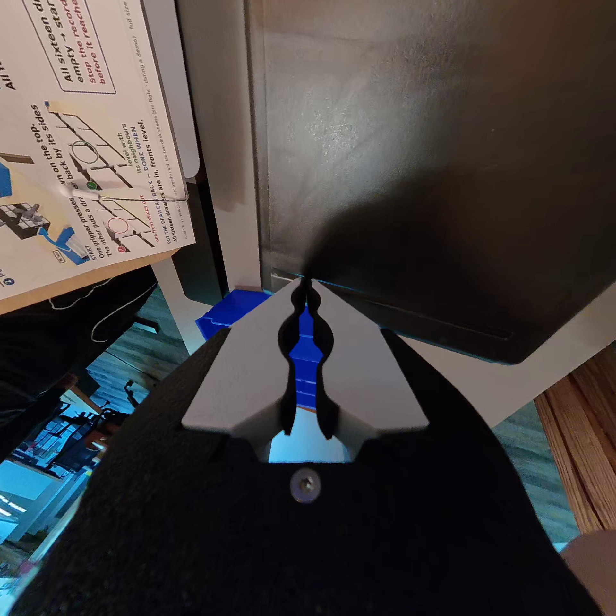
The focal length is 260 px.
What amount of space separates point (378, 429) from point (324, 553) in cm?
2.8

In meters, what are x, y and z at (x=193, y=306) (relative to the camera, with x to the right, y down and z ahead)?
(-0.257, -0.004, 0.582)

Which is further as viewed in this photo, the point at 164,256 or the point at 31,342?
the point at 31,342

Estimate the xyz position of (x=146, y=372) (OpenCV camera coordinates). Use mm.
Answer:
(-1868, 745, 2994)

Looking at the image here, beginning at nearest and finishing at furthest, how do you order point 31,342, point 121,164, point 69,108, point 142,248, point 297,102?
point 297,102 → point 69,108 → point 121,164 → point 142,248 → point 31,342

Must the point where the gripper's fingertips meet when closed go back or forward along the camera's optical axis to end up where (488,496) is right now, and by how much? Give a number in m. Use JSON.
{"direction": "back", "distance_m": 0.101}

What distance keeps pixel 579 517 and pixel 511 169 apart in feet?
3.27

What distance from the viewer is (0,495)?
3978mm

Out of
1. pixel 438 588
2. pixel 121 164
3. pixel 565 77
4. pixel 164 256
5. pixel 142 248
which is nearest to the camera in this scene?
pixel 438 588

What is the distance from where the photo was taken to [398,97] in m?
0.09

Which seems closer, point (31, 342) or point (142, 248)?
point (142, 248)

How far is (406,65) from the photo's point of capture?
0.268ft

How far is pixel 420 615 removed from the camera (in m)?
0.04

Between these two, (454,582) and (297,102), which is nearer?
(454,582)

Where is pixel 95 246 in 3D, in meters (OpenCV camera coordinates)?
(-0.210, -0.061, 0.255)

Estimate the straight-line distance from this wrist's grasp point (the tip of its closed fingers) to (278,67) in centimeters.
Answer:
9.4

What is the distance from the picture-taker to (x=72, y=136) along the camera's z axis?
0.667 ft

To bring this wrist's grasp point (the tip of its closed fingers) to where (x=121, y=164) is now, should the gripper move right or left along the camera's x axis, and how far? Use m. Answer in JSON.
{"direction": "left", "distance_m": 0.165}

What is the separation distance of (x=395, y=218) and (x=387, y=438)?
89 mm

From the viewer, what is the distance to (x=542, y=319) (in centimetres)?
12.3

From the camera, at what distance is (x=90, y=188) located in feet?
0.75

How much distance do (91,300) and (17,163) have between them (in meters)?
1.26

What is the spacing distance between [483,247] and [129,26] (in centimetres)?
27.4

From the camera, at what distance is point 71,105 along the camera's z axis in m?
0.19

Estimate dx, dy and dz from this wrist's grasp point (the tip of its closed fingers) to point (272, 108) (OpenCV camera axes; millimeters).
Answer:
(-14, -64, -51)

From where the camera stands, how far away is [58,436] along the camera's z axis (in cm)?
389.2

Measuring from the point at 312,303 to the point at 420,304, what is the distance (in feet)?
0.20
